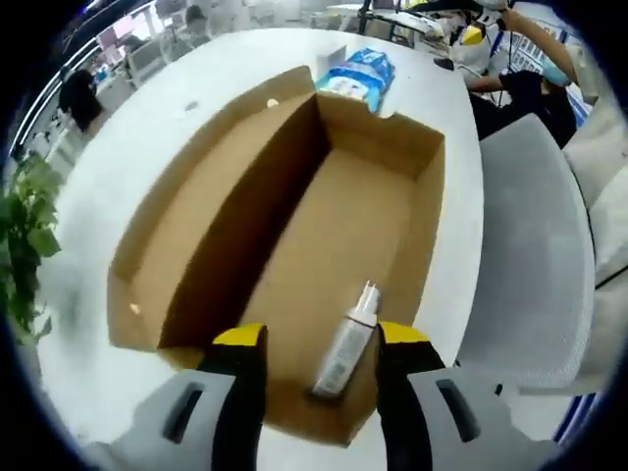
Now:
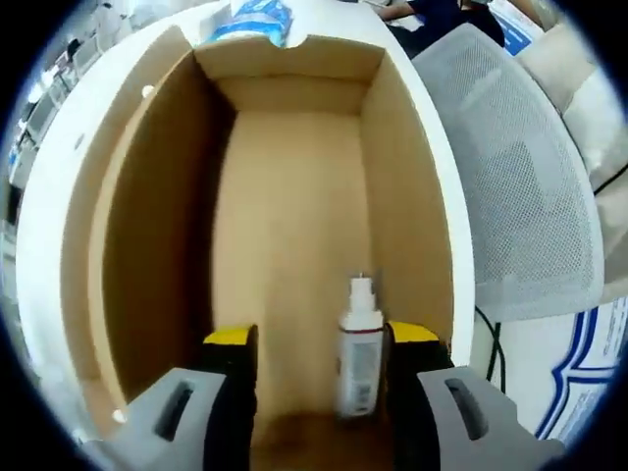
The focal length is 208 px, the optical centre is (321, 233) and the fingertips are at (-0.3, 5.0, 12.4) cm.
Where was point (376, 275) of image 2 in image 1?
[384, 293]
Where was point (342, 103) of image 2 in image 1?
[406, 168]
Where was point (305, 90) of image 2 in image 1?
[384, 150]
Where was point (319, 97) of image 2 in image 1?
[392, 158]
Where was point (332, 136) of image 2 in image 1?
[391, 190]
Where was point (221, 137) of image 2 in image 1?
[315, 162]
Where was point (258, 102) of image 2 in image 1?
[349, 146]
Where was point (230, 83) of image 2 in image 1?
[333, 126]
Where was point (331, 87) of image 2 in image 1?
[402, 154]
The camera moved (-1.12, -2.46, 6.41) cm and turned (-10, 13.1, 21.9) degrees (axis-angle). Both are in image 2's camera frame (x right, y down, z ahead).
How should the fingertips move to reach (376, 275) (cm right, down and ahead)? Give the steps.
In image 1: (384, 293)
Lens distortion: small
Without the rotation = (384, 293) rotated by (10, -13.1, -21.9) degrees = (344, 237)
Parallax in y = 237 - 275 = -38 px
Pixels from centre = 237 - 233 = 4 px
Depth = (focal length * move down - pixels from centre * move ahead) / parallax = (208 * (-2.46) - 4 * 6.41) / (-38) = (-511.68 - 25.64) / (-38) = -537.32 / (-38) = 14.1 cm
Right of the camera = (x - centre x) * depth / focal length = (376 - 321) * 14.1 / 208 = 3.7 cm
Down from the camera = (y - centre y) * depth / focal length = (275 - 233) * 14.1 / 208 = 2.8 cm
Offset = (right, down, depth) - fingertips = (3.7, 2.8, 14.1) - (-0.3, 5.0, 12.4) = (4.0, -2.2, 1.7) cm
Would closing now pinch that exact spot? no
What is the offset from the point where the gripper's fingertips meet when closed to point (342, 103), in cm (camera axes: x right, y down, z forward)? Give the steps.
In image 1: (406, 168)
Lens distortion: too large to triangulate
Estimated depth ~ 17.1 cm
Right of the camera ~ 2.0 cm
Down from the camera ~ -12.5 cm
Offset = (right, down, depth) - fingertips = (2.0, -12.5, 17.1) - (-0.3, 5.0, 12.4) = (2.3, -17.5, 4.7) cm
Would closing now pinch that exact spot? no
